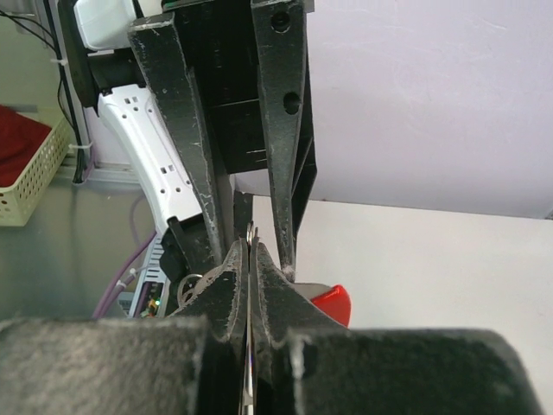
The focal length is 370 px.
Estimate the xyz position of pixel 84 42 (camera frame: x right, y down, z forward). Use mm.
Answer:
(-219, -188, 408)

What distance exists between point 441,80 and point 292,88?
0.602 m

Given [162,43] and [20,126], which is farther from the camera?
[20,126]

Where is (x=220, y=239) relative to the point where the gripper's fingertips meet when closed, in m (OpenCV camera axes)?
(-0.015, -0.002, 0.022)

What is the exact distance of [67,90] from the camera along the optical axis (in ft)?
2.026

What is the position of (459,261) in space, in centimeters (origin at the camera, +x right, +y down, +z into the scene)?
(31.5, 9.3, 66.3)

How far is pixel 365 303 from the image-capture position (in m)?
0.564

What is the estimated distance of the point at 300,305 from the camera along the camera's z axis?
0.086 m

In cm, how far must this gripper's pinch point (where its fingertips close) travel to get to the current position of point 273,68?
7.6

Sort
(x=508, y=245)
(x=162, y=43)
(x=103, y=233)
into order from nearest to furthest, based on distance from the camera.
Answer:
1. (x=162, y=43)
2. (x=103, y=233)
3. (x=508, y=245)

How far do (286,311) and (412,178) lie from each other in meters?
0.769

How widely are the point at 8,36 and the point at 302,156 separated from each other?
726 millimetres

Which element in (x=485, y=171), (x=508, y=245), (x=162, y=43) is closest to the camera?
(x=162, y=43)

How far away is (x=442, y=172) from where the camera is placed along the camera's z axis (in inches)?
30.92

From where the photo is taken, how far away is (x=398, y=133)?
726 millimetres

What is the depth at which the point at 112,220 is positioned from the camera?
2.040ft

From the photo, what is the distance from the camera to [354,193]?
81.1 centimetres

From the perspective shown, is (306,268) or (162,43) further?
(306,268)

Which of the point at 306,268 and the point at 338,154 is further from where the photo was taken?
the point at 338,154

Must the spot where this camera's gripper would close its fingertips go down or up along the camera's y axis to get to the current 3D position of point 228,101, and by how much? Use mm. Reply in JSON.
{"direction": "up", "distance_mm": 70}

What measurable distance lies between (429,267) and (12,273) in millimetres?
649

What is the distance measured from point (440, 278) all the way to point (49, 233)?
640mm

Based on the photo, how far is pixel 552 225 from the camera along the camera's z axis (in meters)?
0.780

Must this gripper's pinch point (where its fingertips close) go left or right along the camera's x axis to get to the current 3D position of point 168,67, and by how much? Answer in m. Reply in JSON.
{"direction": "left", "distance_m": 0.035}

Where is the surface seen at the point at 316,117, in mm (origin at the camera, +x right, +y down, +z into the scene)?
(73, -168, 699)

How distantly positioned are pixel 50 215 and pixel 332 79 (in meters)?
0.537

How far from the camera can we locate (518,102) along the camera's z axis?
695 mm
